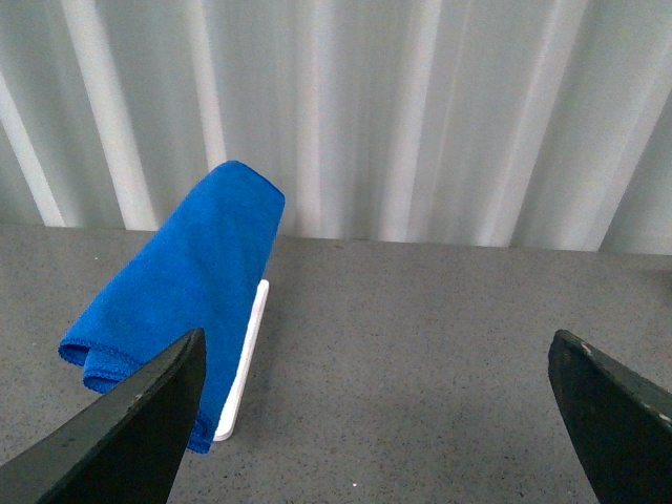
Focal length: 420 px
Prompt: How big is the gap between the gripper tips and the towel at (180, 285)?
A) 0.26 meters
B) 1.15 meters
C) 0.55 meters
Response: A) 0.26 meters

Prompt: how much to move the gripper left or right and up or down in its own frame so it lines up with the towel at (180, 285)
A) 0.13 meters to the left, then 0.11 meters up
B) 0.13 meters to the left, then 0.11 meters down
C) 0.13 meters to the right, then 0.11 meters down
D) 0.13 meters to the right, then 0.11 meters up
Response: B) 0.13 meters to the left, then 0.11 meters down

